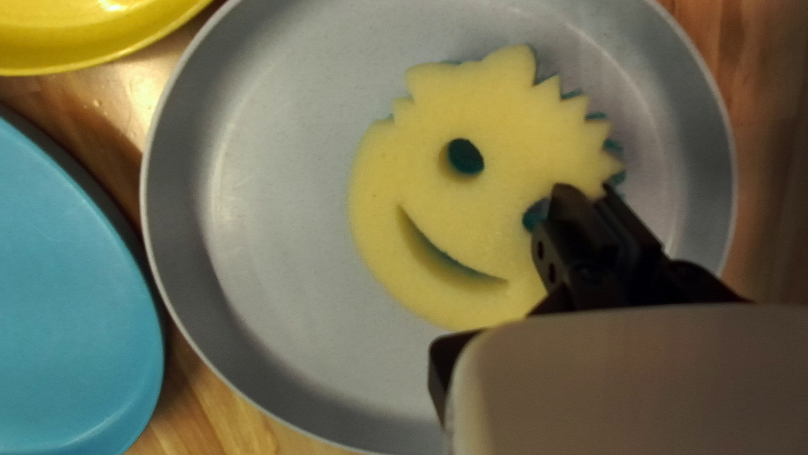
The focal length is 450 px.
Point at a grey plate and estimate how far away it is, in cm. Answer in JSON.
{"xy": [296, 326], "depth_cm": 23.3}
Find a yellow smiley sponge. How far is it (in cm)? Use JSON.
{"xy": [484, 139], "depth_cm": 14.8}
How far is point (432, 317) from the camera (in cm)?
17.3
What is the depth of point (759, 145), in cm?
20.0
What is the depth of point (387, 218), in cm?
16.5
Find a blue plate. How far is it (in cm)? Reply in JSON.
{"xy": [80, 321], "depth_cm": 23.2}
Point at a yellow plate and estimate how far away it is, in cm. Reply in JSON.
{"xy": [63, 35], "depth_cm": 17.4}
